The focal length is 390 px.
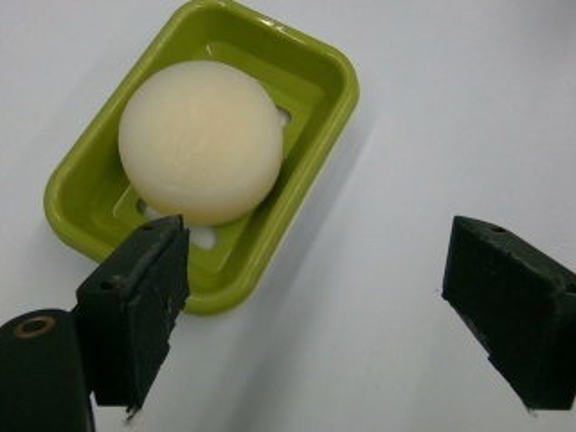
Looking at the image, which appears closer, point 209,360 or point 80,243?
point 80,243

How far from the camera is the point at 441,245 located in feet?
0.636

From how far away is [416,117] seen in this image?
21.2 cm

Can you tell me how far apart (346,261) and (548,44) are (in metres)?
0.178

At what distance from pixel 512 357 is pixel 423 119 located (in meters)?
0.160

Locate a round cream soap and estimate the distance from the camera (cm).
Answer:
(200, 141), 14.9 cm

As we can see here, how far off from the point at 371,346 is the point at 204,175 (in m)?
0.107

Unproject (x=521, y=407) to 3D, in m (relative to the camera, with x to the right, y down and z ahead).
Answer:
(0.105, 0.086, 0.176)

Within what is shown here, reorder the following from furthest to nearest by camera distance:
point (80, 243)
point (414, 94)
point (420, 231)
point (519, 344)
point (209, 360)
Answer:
point (414, 94) → point (420, 231) → point (209, 360) → point (80, 243) → point (519, 344)

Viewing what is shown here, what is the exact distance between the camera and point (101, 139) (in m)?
0.165

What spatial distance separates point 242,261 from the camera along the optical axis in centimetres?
15.2

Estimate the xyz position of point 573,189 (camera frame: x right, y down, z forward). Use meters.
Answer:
(0.149, -0.014, 0.205)

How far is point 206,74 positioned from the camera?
0.157 meters

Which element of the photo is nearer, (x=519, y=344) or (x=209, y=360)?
(x=519, y=344)

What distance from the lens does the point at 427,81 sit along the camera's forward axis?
218mm

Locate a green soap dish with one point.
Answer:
[324, 99]

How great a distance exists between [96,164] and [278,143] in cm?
8.0

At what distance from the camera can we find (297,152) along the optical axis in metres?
0.181

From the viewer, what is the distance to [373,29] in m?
0.225
